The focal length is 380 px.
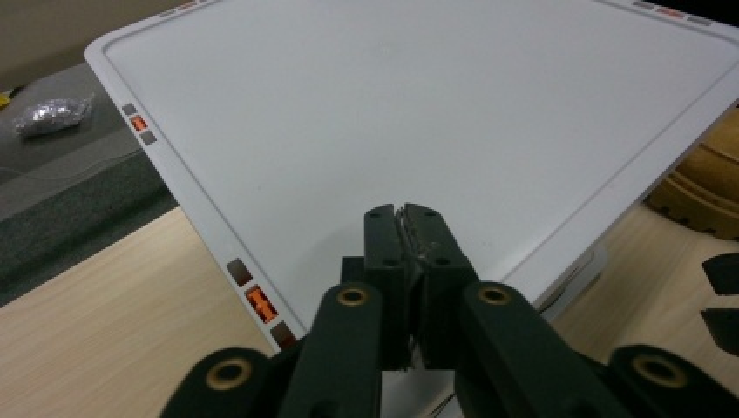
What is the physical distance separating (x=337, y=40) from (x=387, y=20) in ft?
0.108

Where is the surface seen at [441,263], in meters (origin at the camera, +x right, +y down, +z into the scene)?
(0.015, 0.011, 0.077)

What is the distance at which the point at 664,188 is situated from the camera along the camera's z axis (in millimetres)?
304

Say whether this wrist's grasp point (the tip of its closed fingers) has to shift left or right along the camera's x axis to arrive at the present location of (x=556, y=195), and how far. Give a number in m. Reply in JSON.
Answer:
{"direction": "right", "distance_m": 0.048}

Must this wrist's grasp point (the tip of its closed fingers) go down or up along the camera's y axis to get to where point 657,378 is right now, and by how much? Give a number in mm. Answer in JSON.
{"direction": "down", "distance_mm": 16}

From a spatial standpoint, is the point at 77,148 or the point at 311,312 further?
the point at 77,148

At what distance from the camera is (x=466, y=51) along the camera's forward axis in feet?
0.604

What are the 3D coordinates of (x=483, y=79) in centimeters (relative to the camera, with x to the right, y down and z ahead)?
(5.1, -5.9, 17.0)

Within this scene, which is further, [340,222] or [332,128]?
[332,128]

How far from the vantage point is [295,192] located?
0.132m

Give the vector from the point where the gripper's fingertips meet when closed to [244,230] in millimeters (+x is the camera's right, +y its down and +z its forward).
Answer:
(-51, 0, 13)

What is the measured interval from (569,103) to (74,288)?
0.379m

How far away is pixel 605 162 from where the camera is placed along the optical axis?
13.3 centimetres

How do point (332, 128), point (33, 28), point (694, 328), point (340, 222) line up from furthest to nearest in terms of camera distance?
point (33, 28) → point (694, 328) → point (332, 128) → point (340, 222)

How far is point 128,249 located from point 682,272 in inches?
17.93

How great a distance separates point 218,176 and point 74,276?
27.3 cm

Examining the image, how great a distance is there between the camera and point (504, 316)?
0.208 feet

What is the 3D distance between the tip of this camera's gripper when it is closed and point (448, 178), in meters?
0.025

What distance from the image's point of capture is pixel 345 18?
0.213 metres

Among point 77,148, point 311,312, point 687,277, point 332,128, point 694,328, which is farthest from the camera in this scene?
point 77,148

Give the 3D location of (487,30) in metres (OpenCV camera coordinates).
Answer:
(0.061, -0.093, 0.194)

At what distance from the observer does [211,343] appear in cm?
27.5

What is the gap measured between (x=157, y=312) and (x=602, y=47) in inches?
13.28

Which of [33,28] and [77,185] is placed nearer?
[33,28]

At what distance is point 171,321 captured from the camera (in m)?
0.288

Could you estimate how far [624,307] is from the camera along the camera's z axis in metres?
0.273

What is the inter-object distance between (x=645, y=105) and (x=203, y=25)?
23.0 centimetres
